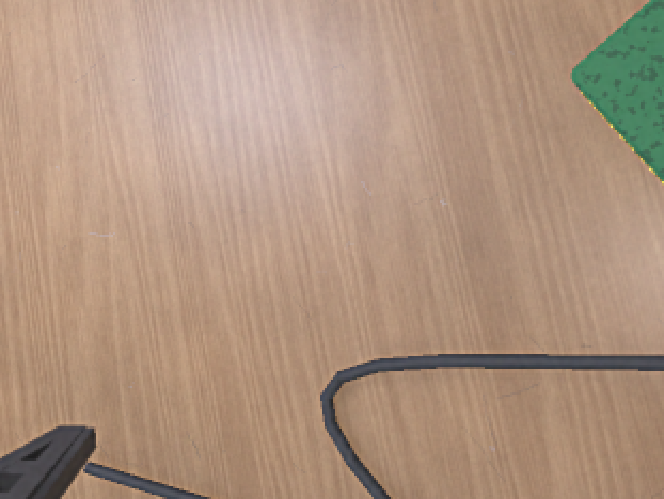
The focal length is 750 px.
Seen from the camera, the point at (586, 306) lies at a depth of 200 mm.
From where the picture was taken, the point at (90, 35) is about 278 mm away.
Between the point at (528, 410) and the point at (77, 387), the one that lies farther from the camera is the point at (77, 387).
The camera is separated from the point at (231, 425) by 251 mm.
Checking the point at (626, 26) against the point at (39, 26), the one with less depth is the point at (626, 26).
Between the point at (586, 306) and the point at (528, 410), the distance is 33 mm.
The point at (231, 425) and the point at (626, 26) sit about 170 mm from each other.
